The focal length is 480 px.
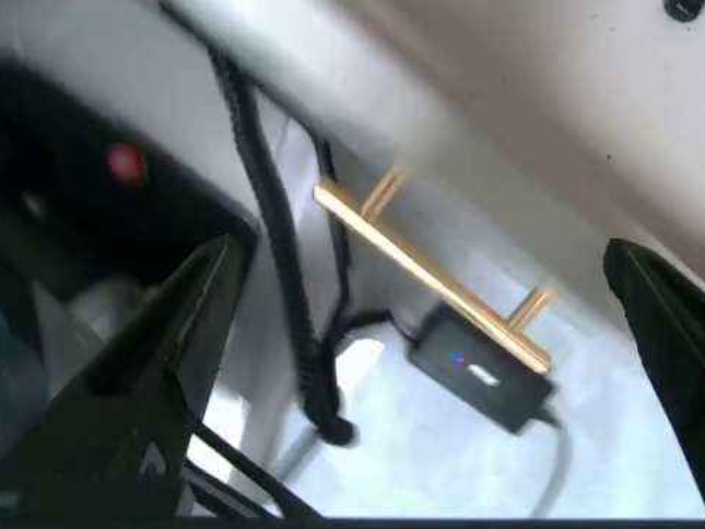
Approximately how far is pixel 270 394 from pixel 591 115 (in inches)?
16.57

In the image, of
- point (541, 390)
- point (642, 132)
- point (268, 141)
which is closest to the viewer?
point (642, 132)

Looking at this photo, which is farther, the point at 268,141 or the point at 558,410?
the point at 558,410

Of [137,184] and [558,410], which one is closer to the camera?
[137,184]

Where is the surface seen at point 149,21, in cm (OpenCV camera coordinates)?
(-17.3, -20.8, 42.6)

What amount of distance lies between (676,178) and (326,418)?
39.4 cm

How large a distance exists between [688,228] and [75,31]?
1.675 ft

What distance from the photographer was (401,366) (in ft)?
2.602

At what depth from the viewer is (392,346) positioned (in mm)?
780

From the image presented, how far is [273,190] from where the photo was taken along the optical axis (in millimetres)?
457

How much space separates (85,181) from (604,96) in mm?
457

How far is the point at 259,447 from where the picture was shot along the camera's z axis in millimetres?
576

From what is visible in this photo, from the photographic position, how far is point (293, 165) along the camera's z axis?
0.460 metres

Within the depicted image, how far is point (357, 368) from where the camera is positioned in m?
0.802

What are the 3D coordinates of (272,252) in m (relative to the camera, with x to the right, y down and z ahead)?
(-0.076, -0.012, 0.471)

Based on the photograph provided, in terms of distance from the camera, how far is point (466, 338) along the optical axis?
0.726 meters

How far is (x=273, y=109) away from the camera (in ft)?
1.452
